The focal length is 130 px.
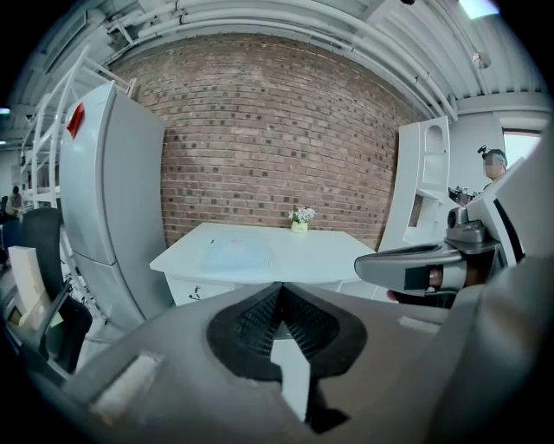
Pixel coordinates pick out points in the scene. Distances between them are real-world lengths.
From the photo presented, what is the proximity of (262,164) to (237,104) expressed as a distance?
19.73 inches

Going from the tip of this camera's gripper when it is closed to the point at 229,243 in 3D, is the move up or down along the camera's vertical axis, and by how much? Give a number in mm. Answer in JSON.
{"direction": "down", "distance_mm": 52}

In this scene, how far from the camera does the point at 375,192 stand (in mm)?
1129

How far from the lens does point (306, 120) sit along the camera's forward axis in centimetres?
85.9

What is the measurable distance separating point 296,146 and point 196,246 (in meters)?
0.931

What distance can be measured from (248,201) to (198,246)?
1.598 feet

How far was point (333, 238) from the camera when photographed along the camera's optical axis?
3.010 feet

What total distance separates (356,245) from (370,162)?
2.723ft

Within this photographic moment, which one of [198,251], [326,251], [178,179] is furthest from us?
[178,179]

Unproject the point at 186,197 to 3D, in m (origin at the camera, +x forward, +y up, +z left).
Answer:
(0.866, 0.171, 0.699)

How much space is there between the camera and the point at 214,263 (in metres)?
0.480

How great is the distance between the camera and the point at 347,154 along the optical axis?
0.983 metres

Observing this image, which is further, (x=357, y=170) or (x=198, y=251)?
(x=357, y=170)

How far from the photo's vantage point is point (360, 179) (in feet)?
3.482

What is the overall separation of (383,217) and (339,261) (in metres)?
1.071

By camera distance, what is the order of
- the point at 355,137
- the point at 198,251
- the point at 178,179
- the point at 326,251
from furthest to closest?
the point at 355,137
the point at 178,179
the point at 326,251
the point at 198,251

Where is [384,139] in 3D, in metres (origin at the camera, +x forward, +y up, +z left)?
(0.996, 0.831, -1.092)

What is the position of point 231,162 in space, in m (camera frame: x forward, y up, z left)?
(0.861, 0.409, 0.337)

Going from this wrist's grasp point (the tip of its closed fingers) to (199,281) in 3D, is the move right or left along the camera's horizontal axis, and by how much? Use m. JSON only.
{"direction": "left", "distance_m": 0.338}

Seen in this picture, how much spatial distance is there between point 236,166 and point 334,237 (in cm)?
90.3

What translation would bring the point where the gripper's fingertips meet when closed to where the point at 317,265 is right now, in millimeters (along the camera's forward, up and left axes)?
(457, -157, -169)

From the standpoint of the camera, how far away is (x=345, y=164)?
100.4cm

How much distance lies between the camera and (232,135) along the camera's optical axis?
0.809 m

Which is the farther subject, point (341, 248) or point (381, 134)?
point (381, 134)

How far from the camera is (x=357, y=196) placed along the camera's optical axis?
3.610 ft

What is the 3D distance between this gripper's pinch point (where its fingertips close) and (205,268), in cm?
47.0

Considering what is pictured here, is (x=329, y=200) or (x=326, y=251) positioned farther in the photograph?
(x=329, y=200)
